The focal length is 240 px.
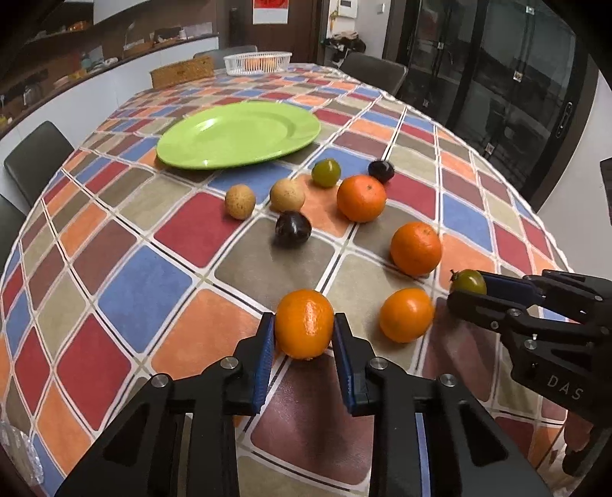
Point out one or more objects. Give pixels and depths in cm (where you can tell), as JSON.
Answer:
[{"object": "wicker box", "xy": [182, 70]}, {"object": "bare green plate", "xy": [237, 133], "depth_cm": 28.1}, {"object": "white mesh basket", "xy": [257, 62]}]

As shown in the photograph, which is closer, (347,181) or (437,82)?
(347,181)

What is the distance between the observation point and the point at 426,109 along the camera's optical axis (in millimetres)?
1306

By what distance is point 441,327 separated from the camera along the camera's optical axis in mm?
141

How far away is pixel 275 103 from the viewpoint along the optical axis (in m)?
0.326

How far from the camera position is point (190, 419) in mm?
94

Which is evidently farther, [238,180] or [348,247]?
[238,180]

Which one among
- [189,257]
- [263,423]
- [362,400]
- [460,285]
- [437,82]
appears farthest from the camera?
[437,82]

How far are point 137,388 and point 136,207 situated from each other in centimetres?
17.8

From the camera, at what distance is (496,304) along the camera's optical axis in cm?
9.8

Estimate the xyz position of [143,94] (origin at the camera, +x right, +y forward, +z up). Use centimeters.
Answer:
(-66.0, 61.4, 68.0)

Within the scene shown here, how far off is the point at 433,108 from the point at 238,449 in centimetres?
190.9

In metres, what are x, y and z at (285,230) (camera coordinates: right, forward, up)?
(-0.012, 0.160, 0.020)

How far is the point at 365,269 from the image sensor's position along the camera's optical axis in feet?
0.546

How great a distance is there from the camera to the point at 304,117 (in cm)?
29.5

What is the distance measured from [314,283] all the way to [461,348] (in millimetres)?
117

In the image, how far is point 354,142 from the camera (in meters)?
0.290

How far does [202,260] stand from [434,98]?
1.830 meters
